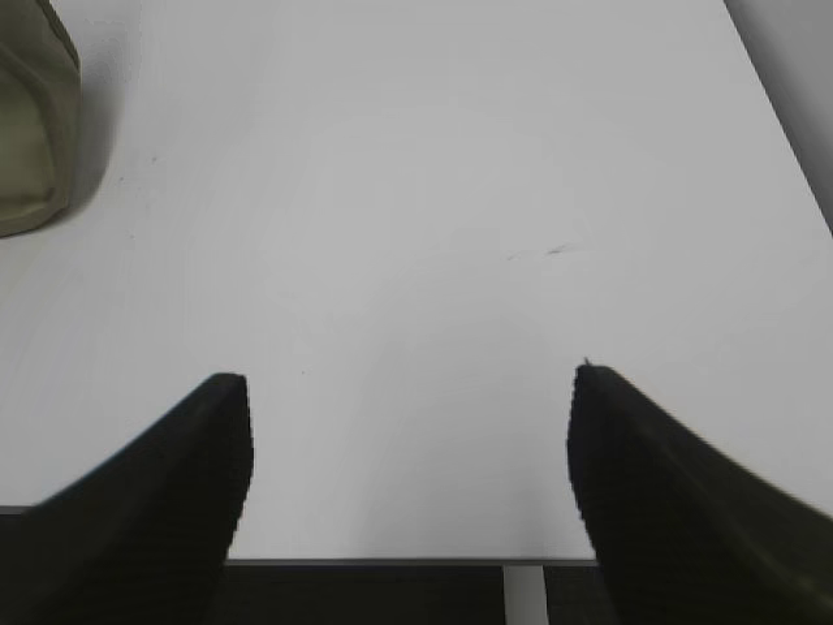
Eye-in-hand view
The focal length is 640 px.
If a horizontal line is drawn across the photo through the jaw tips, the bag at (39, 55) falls above it.
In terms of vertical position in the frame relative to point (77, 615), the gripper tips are further up.
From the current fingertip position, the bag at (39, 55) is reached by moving 17 centimetres left, 5 centimetres up and 23 centimetres forward.
